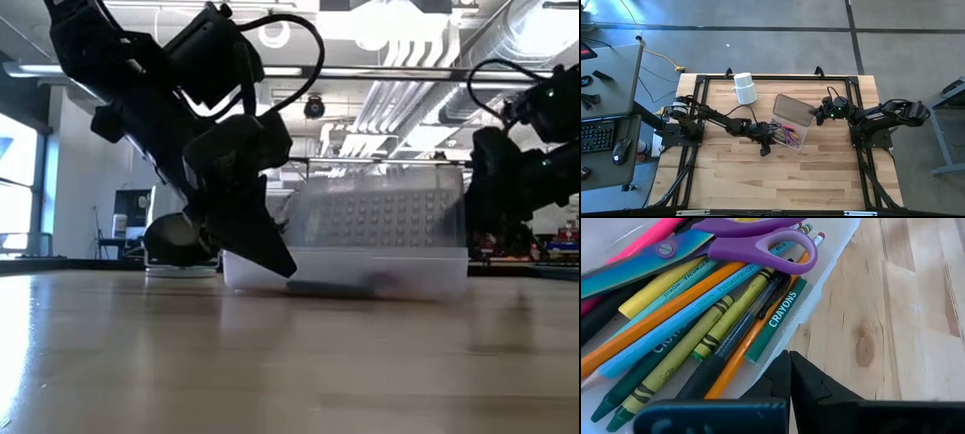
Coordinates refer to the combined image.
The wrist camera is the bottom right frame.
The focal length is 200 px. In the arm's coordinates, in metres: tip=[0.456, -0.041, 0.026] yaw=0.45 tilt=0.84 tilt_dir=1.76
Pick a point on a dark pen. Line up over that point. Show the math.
Dark pen: at (743, 321)
Spot straight below the gripper: (780, 371)
Gap right in the image ≈ -0.029 m
Gap up in the image ≈ 0.026 m
Image right, in the arm's axes = (cos(yaw), sin(yaw)) = (cos(0.45), sin(0.45)) = (0.900, 0.435)
Image up, in the arm's axes = (-sin(yaw), cos(yaw)) = (-0.435, 0.900)
Move = gap right · image right + gap up · image up = -0.029 · (0.900, 0.435) + 0.026 · (-0.435, 0.900) = (-0.037, 0.011) m
Target = tip + move = (0.456, -0.041) + (-0.037, 0.011) = (0.419, -0.030) m
Length of the move = √((-0.037)² + 0.011²) = 0.039 m
Lined up already (within 0.02 m)? 0.039 ≥ 0.02, so no
